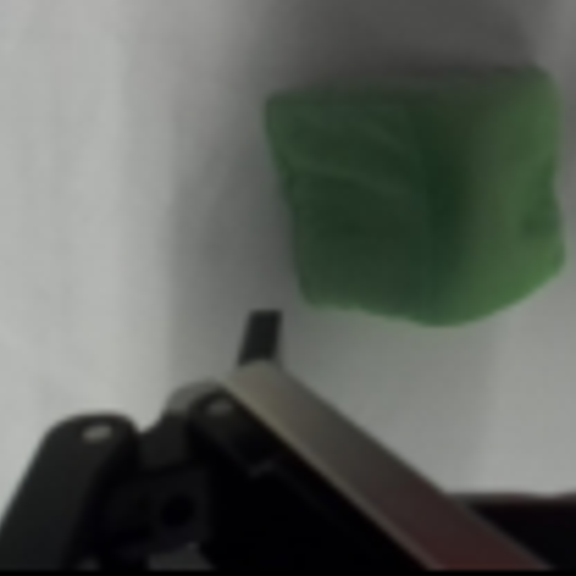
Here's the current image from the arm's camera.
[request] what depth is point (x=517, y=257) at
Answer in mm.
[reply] 222mm
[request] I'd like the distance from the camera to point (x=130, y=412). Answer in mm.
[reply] 284mm
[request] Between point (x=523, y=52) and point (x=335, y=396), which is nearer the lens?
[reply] Point (x=523, y=52)
